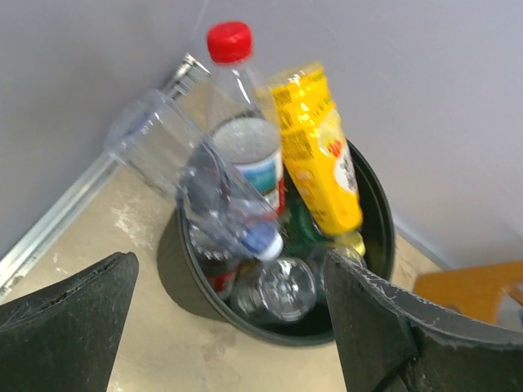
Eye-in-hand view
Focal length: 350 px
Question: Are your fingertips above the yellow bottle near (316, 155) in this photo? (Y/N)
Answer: N

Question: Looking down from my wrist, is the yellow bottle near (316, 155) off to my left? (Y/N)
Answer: N

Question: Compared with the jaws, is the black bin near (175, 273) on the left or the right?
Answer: left

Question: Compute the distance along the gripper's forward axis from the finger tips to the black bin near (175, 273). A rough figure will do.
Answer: 171 mm

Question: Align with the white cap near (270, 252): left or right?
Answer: right

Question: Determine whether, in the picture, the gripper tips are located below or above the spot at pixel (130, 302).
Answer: above

